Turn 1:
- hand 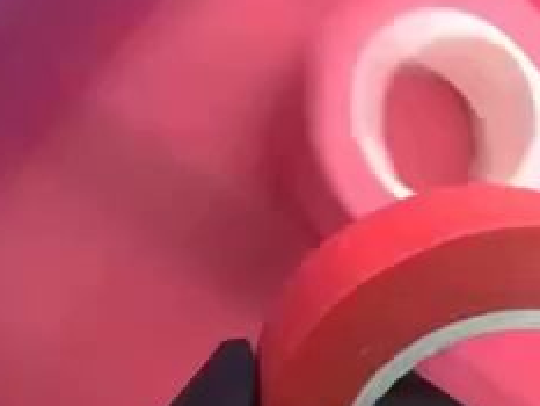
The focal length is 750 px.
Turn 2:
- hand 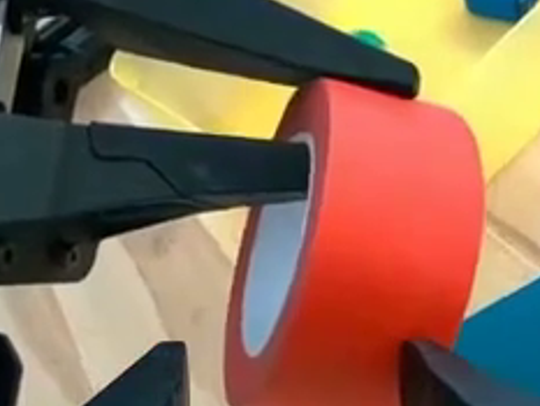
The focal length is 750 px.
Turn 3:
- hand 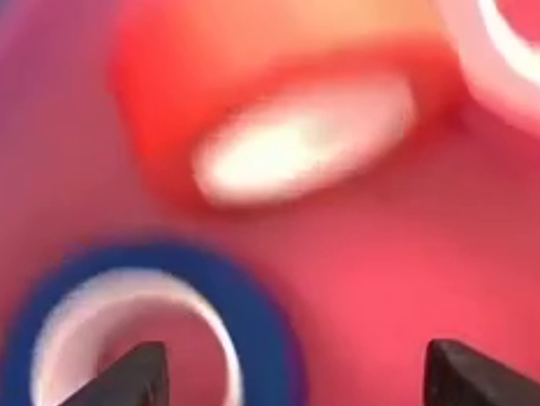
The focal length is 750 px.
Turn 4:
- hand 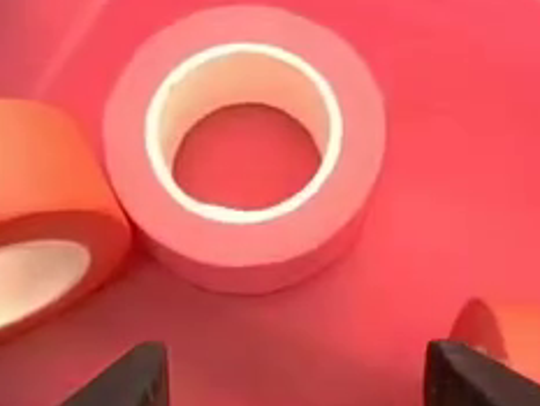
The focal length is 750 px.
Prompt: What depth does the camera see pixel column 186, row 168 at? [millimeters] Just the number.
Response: 189

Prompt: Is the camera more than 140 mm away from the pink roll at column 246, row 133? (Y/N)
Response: Y

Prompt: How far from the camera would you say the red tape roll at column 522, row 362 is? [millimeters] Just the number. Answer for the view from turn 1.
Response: 187

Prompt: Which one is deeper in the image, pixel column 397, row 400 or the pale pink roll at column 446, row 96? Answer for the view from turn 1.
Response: pale pink roll at column 446, row 96

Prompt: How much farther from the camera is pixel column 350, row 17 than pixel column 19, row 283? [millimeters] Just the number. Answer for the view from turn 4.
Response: 45

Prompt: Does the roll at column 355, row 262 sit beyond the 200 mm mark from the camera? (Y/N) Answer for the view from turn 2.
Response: N

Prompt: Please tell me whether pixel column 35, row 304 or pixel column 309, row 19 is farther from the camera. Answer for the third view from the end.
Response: pixel column 35, row 304

